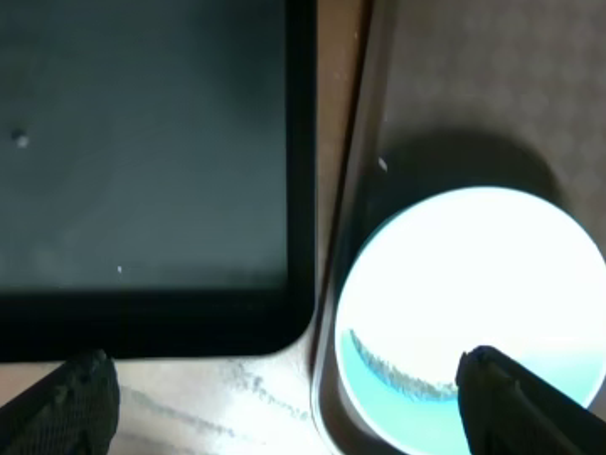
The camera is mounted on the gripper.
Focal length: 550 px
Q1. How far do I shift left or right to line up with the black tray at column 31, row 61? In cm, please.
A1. 11.6 to the left

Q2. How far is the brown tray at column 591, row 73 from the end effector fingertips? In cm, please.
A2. 24.6

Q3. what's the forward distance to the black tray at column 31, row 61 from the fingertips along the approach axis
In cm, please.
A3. 17.9

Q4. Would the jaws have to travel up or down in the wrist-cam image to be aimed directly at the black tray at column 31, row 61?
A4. up

